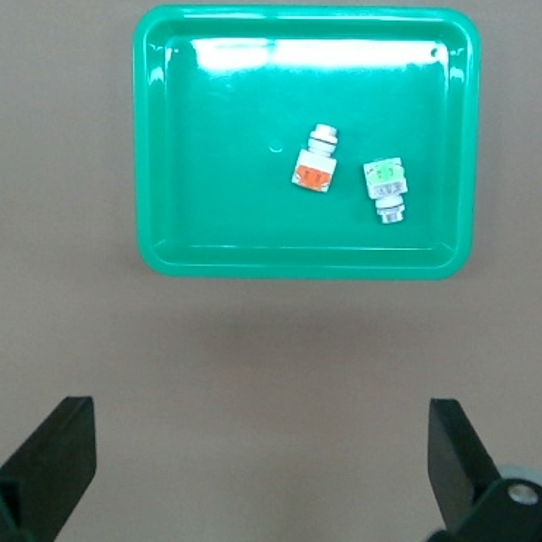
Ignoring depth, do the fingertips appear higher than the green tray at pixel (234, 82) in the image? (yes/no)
No.
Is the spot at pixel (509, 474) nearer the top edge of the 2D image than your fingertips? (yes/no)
No.
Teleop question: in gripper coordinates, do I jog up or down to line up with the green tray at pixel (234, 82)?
The gripper should go up.
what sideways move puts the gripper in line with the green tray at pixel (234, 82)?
That's 5.6 centimeters to the left.
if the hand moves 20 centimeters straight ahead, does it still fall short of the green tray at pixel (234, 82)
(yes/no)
yes
